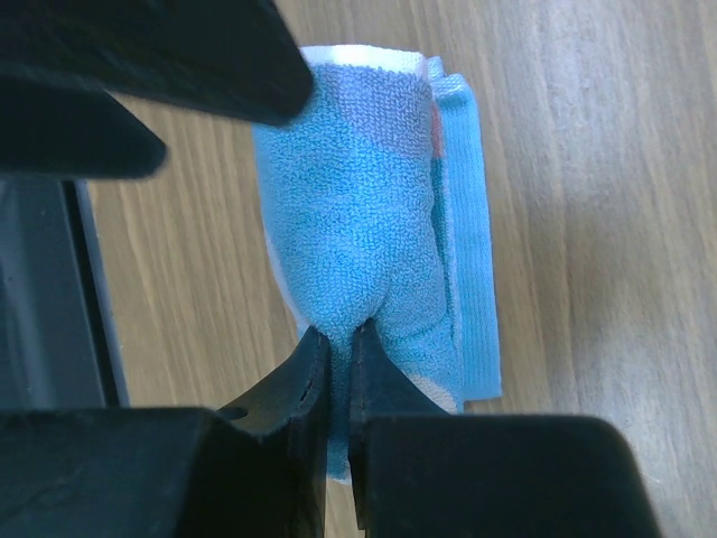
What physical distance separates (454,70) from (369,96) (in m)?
0.06

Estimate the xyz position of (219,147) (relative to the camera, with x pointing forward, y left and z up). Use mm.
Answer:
(207, 66, 58)

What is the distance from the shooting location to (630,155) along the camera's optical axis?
14.6 cm

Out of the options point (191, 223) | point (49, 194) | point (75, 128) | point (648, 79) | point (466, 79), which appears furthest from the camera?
point (49, 194)

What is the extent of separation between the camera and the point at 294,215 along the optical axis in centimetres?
13.0

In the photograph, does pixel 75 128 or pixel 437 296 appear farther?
pixel 437 296

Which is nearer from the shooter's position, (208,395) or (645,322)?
(645,322)

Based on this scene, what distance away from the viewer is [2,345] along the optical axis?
0.28m

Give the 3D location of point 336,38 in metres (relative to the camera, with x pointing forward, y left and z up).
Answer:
(0.179, 0.010, 0.095)

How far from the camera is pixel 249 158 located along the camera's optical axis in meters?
0.20

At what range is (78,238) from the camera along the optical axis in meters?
0.25

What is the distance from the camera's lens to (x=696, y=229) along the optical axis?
141 mm

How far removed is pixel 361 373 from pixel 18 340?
283 millimetres

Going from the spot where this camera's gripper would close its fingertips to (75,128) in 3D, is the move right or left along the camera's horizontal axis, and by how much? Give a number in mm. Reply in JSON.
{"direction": "left", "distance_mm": 72}

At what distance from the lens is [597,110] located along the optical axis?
0.485ft

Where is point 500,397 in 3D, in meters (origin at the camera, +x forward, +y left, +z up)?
(0.170, -0.054, -0.048)

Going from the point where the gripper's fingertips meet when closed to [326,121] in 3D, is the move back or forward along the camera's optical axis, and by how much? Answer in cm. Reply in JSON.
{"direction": "back", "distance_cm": 2.9}

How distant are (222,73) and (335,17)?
0.12m

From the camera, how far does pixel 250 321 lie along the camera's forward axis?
8.28 inches

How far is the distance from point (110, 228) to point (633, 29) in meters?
0.25

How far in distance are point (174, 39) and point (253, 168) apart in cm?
13.4

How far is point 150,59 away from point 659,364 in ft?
0.56

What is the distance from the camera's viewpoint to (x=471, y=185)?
6.45 inches

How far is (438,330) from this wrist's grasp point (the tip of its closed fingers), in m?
0.03

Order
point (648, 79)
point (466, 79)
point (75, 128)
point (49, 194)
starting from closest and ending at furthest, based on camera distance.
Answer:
point (75, 128) → point (648, 79) → point (466, 79) → point (49, 194)

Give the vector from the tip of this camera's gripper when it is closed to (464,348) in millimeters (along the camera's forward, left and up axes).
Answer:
(20, -45, -10)

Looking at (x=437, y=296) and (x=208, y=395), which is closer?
(x=437, y=296)
